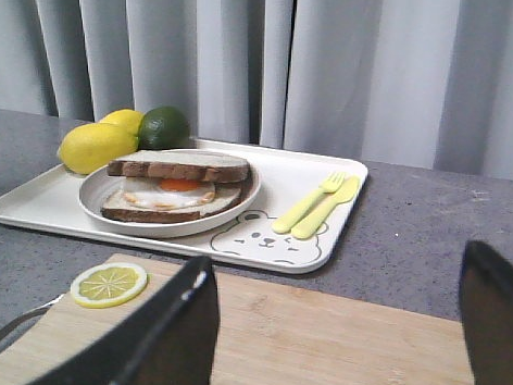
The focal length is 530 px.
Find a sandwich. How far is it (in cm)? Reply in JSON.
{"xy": [167, 186], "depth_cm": 59.3}
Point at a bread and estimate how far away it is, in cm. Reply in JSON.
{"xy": [219, 168], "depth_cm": 58.5}
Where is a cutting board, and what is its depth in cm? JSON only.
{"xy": [300, 350], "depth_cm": 39.1}
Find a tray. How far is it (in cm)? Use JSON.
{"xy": [45, 203], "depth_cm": 60.9}
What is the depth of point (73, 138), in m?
0.664
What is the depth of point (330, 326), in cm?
41.5
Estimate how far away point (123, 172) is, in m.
0.573
